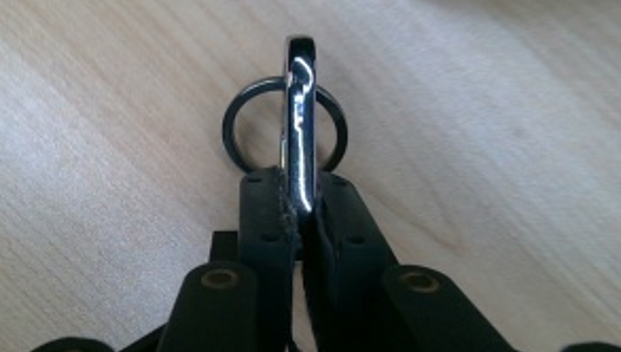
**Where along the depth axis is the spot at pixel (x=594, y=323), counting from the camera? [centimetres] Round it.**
roughly 13 centimetres

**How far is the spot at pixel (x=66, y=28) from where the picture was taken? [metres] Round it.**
roughly 0.11 metres

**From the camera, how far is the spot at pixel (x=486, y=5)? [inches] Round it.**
roughly 5 inches

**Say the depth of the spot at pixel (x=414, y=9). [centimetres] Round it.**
roughly 12 centimetres

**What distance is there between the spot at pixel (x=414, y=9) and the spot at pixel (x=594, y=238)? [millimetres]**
roughly 76 millimetres

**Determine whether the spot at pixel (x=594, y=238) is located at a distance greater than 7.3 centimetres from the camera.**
yes

